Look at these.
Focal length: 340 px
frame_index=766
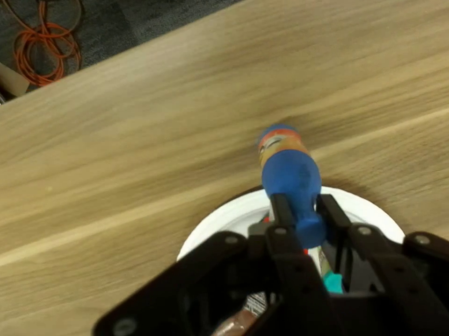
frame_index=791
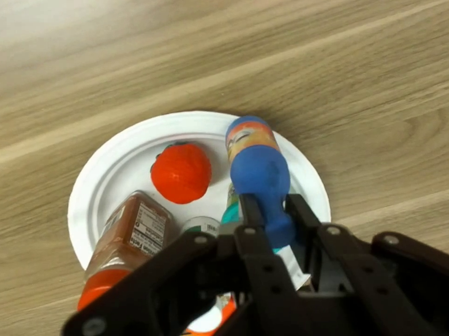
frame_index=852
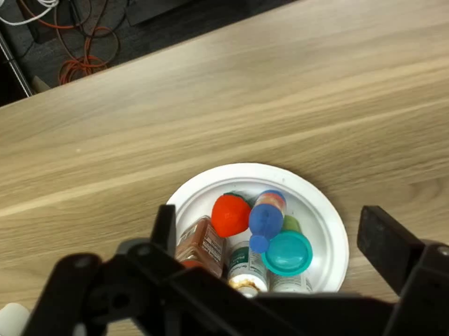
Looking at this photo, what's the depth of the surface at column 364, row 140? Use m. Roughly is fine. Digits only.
0.36

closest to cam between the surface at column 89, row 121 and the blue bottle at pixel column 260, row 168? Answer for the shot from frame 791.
blue bottle at pixel column 260, row 168

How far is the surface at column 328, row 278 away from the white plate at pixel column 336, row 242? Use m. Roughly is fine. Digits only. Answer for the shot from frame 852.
0.05

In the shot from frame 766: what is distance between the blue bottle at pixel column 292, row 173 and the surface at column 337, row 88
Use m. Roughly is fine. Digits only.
0.11

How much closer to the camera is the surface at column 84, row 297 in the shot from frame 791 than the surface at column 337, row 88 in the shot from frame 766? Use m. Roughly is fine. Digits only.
0.05

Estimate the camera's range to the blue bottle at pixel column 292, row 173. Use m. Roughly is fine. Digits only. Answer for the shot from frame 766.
0.18

